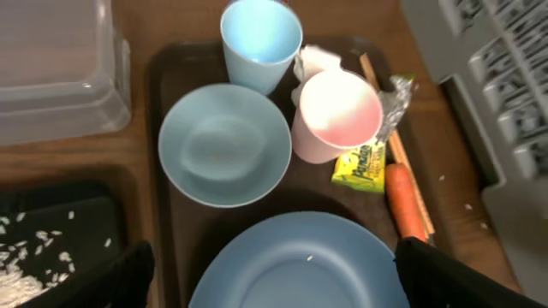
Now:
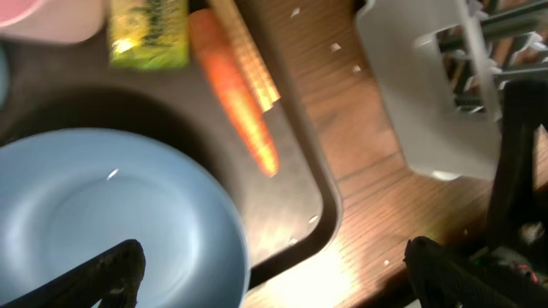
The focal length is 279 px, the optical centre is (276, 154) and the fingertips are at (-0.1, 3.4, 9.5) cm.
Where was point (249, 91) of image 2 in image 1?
[421, 221]
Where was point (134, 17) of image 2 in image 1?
[351, 158]
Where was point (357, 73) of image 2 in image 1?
[484, 229]
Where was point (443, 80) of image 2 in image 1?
out of view
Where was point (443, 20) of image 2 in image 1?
out of view
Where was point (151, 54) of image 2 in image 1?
[358, 181]
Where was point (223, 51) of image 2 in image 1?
[410, 190]
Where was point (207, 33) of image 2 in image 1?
[402, 177]
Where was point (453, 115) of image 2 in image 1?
out of view
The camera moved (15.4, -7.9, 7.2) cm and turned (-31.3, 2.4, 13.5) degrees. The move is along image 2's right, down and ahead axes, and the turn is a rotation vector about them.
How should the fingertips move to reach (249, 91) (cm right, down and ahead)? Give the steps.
In image 1: (421, 221)
Lens distortion: small
Corrected for the turn = (421, 221) rotated by (31.3, -2.4, -13.5) degrees = (407, 29)
Disparity in x = 407 - 249 = 158 px
Pixels from centre = 407 - 276 = 131 px
Depth = (focal length * move right - pixels from centre * move ahead) / disparity = (279 * 15.4 - 131 * 7.2) / 158 = (4296.6 - 943.2) / 158 = 3353.4 / 158 = 21.2 cm
Right of the camera = (x - centre x) * depth / focal length = (249 - 276) * 21.2 / 279 = -2.1 cm
Down from the camera = (y - centre y) * depth / focal length = (91 - 154) * 21.2 / 279 = -4.8 cm
Offset = (right, down, depth) - fingertips = (-2.1, -4.8, 21.2) - (-0.1, 3.4, 9.5) = (-2.0, -8.2, 11.7) cm
Between the fingers? no
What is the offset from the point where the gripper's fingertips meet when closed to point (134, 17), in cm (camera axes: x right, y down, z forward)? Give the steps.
In image 1: (351, 158)
Lens distortion: small
Corrected for the turn = (351, 158) rotated by (31.3, -2.4, -13.5) degrees = (329, -29)
Disparity in x = 329 - 134 = 195 px
Pixels from centre = 329 - 276 = 53 px
Depth = (focal length * move right - pixels from centre * move ahead) / disparity = (279 * 15.4 - 53 * 7.2) / 195 = (4296.6 - 381.6) / 195 = 3915 / 195 = 20.1 cm
Right of the camera: about -10.4 cm
Down from the camera: about -10.0 cm
Offset = (right, down, depth) - fingertips = (-10.4, -10.0, 20.1) - (-0.1, 3.4, 9.5) = (-10.3, -13.4, 10.6) cm
Between the fingers? no
